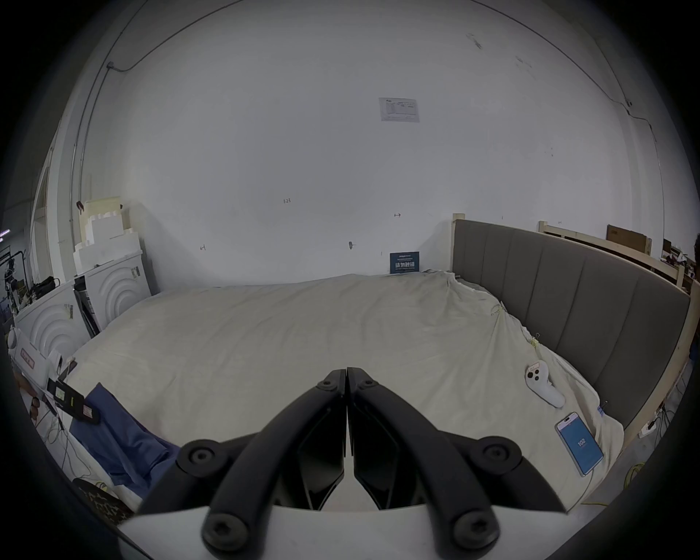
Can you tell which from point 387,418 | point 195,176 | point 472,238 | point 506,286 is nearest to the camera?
point 387,418

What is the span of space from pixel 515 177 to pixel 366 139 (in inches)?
40.66

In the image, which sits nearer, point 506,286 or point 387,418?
point 387,418

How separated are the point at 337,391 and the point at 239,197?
130.1cm

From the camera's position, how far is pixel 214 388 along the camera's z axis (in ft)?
1.323

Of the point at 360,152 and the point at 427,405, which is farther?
the point at 360,152

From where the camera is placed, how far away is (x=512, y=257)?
570mm

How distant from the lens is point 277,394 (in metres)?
0.408

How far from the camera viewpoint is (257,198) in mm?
1068

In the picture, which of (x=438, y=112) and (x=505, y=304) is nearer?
(x=505, y=304)

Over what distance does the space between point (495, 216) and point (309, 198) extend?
3.851 feet

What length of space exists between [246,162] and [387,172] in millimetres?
822

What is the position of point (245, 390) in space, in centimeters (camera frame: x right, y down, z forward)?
(-25.2, 26.4, 41.2)

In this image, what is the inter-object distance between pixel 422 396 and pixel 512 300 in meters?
0.484

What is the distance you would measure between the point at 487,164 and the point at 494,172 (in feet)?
0.241

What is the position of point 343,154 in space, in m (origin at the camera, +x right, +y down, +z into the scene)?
(-0.039, -0.687, 0.999)

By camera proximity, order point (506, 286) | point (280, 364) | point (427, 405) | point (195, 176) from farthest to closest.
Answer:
1. point (195, 176)
2. point (506, 286)
3. point (280, 364)
4. point (427, 405)

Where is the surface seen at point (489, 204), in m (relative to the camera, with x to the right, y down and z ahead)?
(0.888, -0.483, 1.070)

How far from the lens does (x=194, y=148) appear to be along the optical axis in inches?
36.69

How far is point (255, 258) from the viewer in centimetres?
118.1

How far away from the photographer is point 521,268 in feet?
1.716

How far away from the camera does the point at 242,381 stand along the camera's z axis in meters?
0.438

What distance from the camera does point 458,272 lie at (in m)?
0.999
